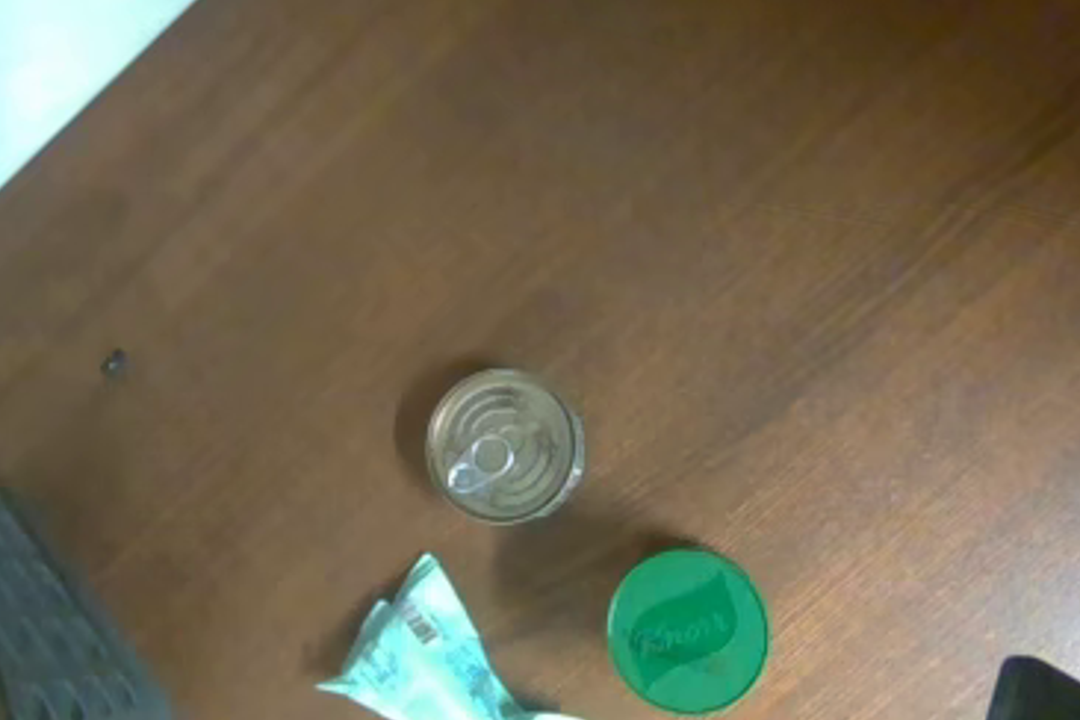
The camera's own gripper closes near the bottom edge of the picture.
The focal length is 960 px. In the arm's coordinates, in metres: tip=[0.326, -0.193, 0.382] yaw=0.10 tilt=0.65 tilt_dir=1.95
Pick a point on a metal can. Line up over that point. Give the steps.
Metal can: at (503, 426)
Spot straight below the gripper: (662, 582)
Offset right in the image ≈ -0.078 m
Offset up in the image ≈ 0.072 m
Image right, in the arm's axes = (cos(yaw), sin(yaw)) = (cos(0.10), sin(0.10)) = (0.995, 0.100)
Image up, in the arm's axes = (-sin(yaw), cos(yaw)) = (-0.100, 0.995)
Move = offset right × image right + offset up × image up = -0.078 × (0.995, 0.100) + 0.072 × (-0.100, 0.995) = (-0.085, 0.064) m
Target = tip + move = (0.326, -0.193) + (-0.085, 0.064) = (0.241, -0.129) m
Distance to move = √((-0.085)² + 0.064²) = 0.106 m
Lined up already (within 0.02 m)? 0.106 ≥ 0.02, so no
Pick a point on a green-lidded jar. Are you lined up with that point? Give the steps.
Green-lidded jar: at (686, 624)
Spot straight below the gripper: (662, 582)
Offset right in the image ≈ 0.009 m
Offset up in the image ≈ -0.016 m
Image right, in the arm's axes = (cos(yaw), sin(yaw)) = (cos(0.10), sin(0.10)) = (0.995, 0.100)
Image up, in the arm's axes = (-sin(yaw), cos(yaw)) = (-0.100, 0.995)
Move = offset right × image right + offset up × image up = 0.009 × (0.995, 0.100) + (-0.016) × (-0.100, 0.995) = (0.011, -0.015) m
Target = tip + move = (0.326, -0.193) + (0.011, -0.015) = (0.337, -0.208) m
Distance to move = √(0.011² + (-0.015)²) = 0.019 m
Lined up (within 0.02 m)? 0.019 < 0.02, so yes
